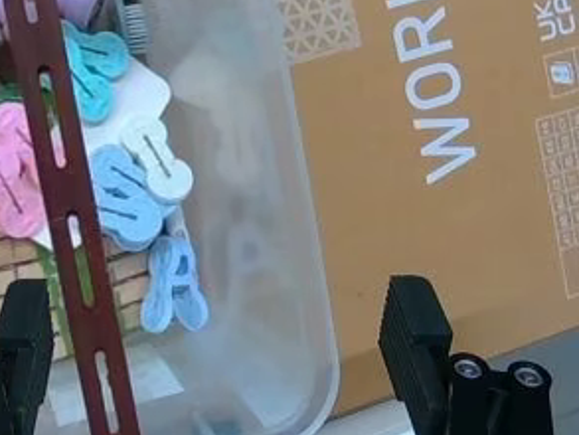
- Which lies at a shorter distance from the camera: point [87, 95] or the brown cardboard sheet near [485, 143]?
- Point [87, 95] is in front.
- Compute the depth of point [180, 143] in camera coordinates. (in cm)
- Depth: 43.6 cm.
- If you stretched a string from point [139, 24] straight to the brown cardboard sheet near [485, 143], how long would it be (cm)?
- 23.1 cm
- How far apart are point [87, 95] and point [427, 133] in real space, point to point (cm)?
- Roughly 21.5 cm.
- distance camera point [455, 48]
(in cm)
- That's 50.0 cm.
- What's the range from the camera to point [427, 133] (cm)?
- Approximately 49.9 cm.
